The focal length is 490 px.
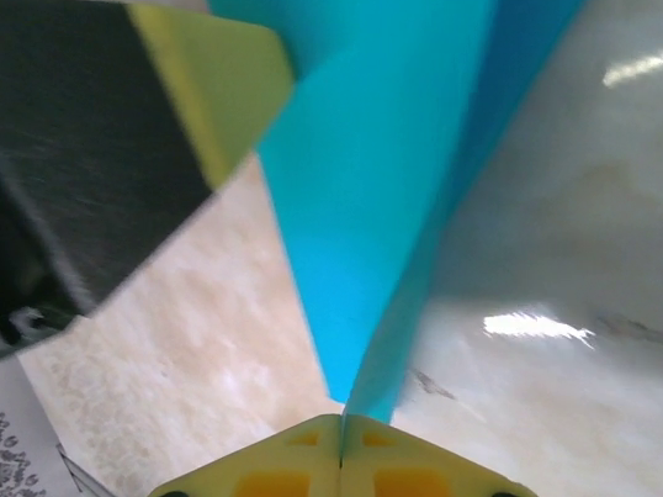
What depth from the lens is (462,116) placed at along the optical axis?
0.093m

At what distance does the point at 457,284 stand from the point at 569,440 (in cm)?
4.1

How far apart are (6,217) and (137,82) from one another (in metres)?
0.030

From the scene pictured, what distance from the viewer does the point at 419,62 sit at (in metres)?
0.095

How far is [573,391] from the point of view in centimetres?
9.8

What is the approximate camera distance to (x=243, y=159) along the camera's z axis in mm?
96

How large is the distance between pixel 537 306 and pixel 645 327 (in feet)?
0.062

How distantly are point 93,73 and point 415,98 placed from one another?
59mm

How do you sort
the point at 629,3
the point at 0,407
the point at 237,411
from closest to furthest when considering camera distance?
the point at 629,3 < the point at 237,411 < the point at 0,407

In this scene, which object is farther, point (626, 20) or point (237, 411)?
point (237, 411)

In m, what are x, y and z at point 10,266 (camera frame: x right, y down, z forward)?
(-0.056, 0.003, 0.084)

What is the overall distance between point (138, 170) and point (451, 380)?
8.6 cm

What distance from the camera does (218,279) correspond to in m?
0.180

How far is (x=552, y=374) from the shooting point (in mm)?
100

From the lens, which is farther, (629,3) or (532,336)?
(532,336)

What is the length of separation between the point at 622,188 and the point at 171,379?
231mm

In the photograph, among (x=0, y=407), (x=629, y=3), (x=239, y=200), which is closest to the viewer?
(x=629, y=3)

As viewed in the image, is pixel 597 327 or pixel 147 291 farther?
pixel 147 291

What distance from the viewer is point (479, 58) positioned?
8.7 cm

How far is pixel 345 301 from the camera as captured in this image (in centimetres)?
13.5

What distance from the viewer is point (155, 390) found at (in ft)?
0.908

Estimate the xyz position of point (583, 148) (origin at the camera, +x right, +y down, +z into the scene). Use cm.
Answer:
(4.3, -1.7, 8.1)

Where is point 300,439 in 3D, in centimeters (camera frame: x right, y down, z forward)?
(-0.5, 3.2, 7.9)
